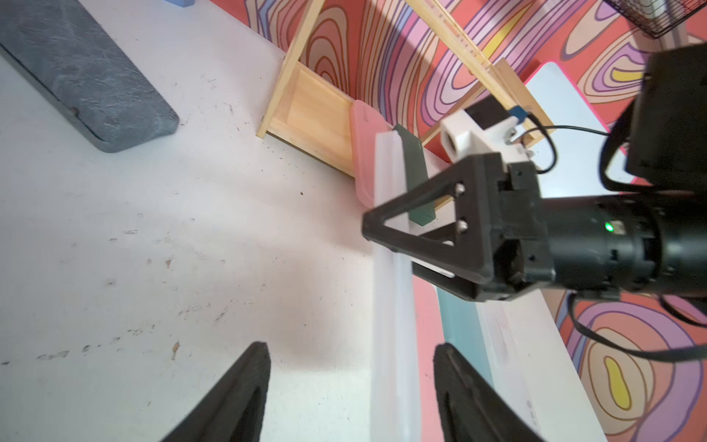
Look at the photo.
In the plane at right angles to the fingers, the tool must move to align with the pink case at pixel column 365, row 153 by 1.6 cm right and 0.0 cm up.
